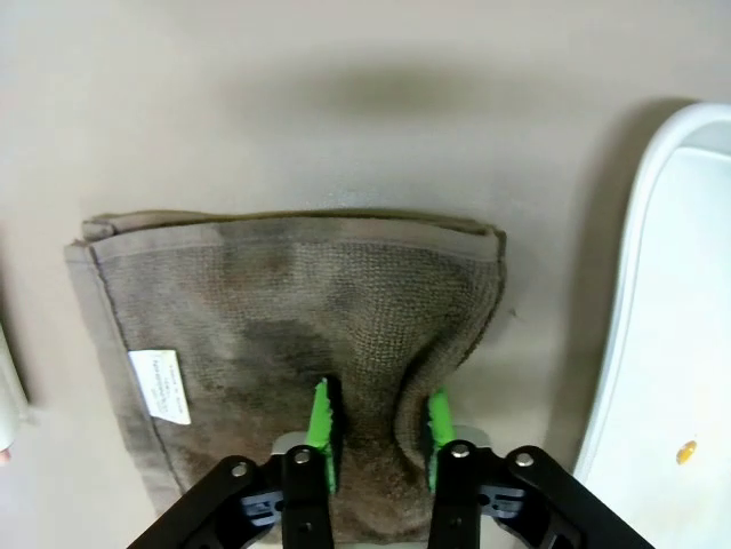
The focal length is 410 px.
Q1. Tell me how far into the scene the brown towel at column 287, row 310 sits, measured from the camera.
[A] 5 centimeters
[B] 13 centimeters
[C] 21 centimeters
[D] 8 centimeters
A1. B

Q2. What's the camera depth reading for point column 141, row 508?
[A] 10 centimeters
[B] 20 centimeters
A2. B

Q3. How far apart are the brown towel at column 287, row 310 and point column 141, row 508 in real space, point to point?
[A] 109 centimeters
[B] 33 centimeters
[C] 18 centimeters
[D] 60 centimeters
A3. C

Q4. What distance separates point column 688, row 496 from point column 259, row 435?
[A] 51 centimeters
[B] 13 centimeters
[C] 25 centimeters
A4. C

